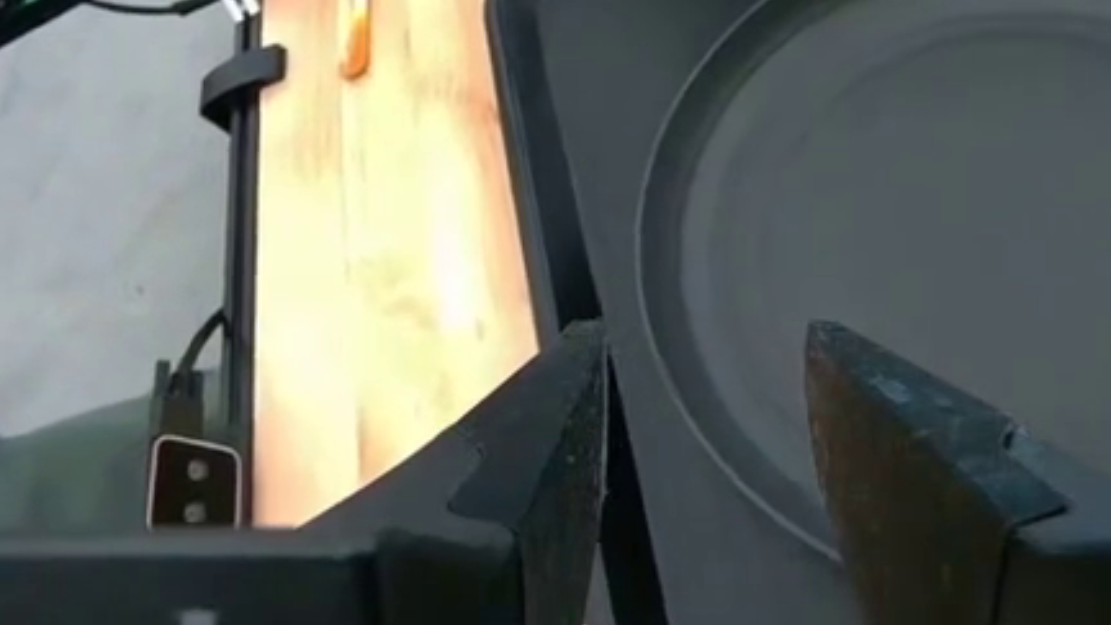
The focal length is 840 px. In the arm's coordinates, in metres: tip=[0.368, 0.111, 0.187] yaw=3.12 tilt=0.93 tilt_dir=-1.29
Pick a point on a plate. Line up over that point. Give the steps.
Plate: pixel (1029, 204)
Spot straight below the gripper: (895, 545)
Offset right in the picture ≈ 0.062 m
Offset up in the picture ≈ 0.109 m
Picture right, in the arm's axes = (cos(yaw), sin(yaw)) = (cos(3.12), sin(3.12)) = (-1.000, 0.022)
Picture up, in the arm's axes = (-sin(yaw), cos(yaw)) = (-0.022, -1.000)
Move = offset right × picture right + offset up × picture up = 0.062 × (-1.000, 0.022) + 0.109 × (-0.022, -1.000) = (-0.064, -0.108) m
Goal = tip + move = (0.368, 0.111) + (-0.064, -0.108) = (0.304, 0.003) m
Length of the move = √((-0.064)² + (-0.108)²) = 0.126 m
Lined up before moving (within 0.02 m)? 0.126 ≥ 0.02, so no
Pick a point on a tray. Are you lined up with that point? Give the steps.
Tray: pixel (554, 24)
Spot straight below the gripper: (895, 545)
Offset right in the picture ≈ -0.131 m
Offset up in the picture ≈ 0.253 m
Picture right, in the arm's axes = (cos(yaw), sin(yaw)) = (cos(3.12), sin(3.12)) = (-1.000, 0.022)
Picture up, in the arm's axes = (-sin(yaw), cos(yaw)) = (-0.022, -1.000)
Move = offset right × picture right + offset up × picture up = -0.131 × (-1.000, 0.022) + 0.253 × (-0.022, -1.000) = (0.125, -0.256) m
Goal = tip + move = (0.368, 0.111) + (0.125, -0.256) = (0.493, -0.145) m
Length of the move = √(0.125² + (-0.256)²) = 0.285 m
Lined up (within 0.02 m)? 0.285 ≥ 0.02, so no
